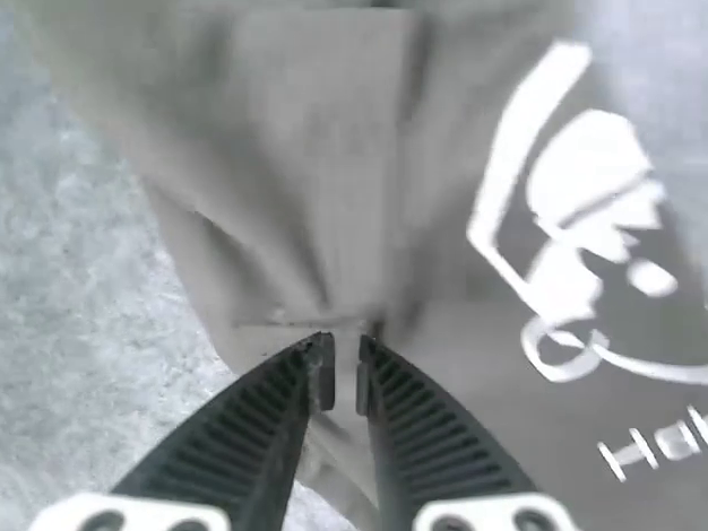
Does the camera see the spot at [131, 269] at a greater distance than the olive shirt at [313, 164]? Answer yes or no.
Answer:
yes
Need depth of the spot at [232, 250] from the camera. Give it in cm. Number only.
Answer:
16.1
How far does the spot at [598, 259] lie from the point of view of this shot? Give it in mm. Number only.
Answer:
165
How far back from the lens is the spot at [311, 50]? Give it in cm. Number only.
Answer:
13.6
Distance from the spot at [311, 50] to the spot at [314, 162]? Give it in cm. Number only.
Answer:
3.0
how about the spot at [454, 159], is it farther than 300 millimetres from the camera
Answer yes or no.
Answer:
no
